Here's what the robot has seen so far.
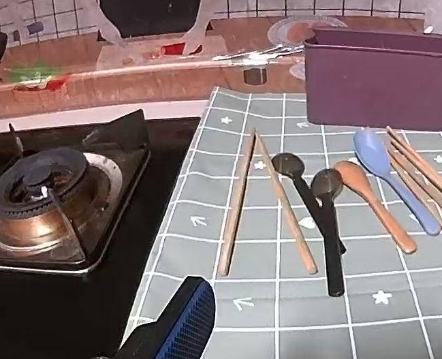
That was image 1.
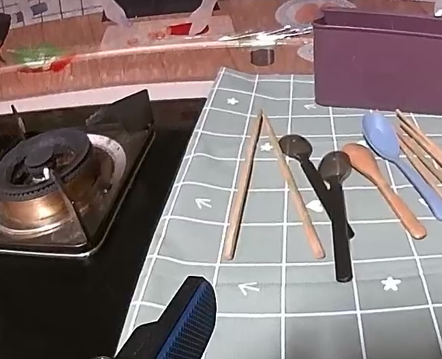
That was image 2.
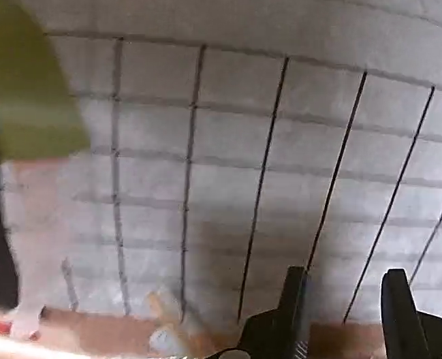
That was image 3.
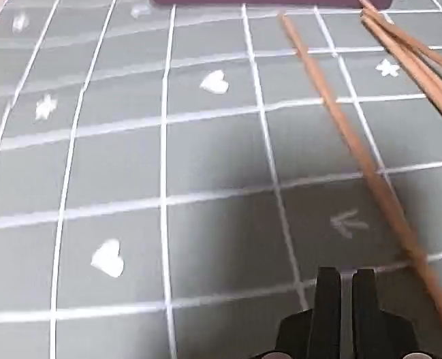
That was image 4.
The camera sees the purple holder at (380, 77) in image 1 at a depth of 17.8 inches.
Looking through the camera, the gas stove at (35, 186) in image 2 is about 14.5 inches away.
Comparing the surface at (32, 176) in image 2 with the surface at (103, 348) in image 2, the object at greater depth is the surface at (32, 176) in image 2.
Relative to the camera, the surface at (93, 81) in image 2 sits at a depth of 25.1 inches.
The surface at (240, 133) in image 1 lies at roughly 20.1 inches from the camera.
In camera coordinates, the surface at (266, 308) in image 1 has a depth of 11.3 inches.
